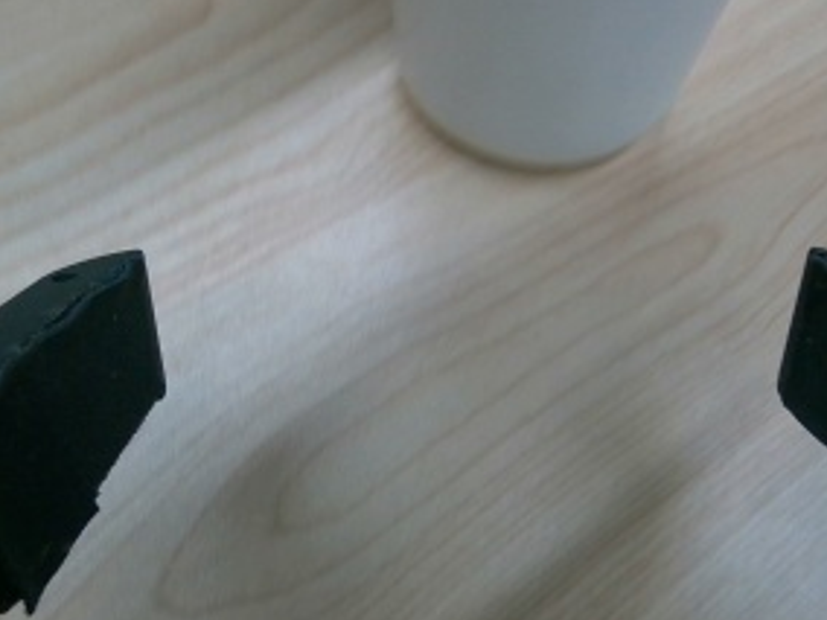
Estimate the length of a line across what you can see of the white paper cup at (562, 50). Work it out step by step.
Real size: about 6.2 cm
Endpoints: (400, 50), (697, 50)
Apparent size = 697 - 400 = 297 px
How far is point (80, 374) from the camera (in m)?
0.069
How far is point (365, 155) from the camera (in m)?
0.146
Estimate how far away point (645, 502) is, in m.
0.113
